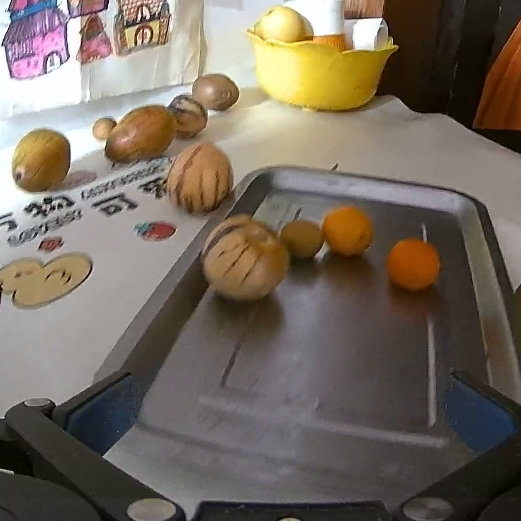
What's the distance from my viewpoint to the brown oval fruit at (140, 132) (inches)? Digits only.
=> 16.2
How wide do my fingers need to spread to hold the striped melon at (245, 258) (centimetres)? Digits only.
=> 4.7
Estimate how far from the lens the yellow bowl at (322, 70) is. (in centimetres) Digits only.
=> 54.7
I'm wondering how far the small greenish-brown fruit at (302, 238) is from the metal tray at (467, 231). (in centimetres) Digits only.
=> 14.0
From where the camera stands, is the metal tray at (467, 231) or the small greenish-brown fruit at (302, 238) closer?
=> small greenish-brown fruit
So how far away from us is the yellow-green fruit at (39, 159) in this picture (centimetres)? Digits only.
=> 34.0
